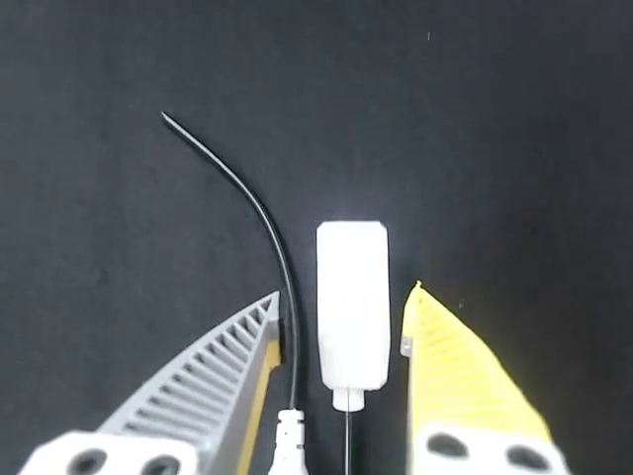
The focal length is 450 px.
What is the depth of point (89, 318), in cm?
15.1
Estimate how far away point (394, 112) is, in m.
0.159
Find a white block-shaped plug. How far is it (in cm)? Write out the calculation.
Position in the image: (352, 247)
Endpoints: (352, 221), (355, 410)
Size in the image = √((355 - 352)² + (410 - 221)²) = 189 px
Real size ≈ 5.2 cm
Depth = focal length × real size / size in the image = 450 × 5.2 / 189 = 12.4 cm
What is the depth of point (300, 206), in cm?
15.4
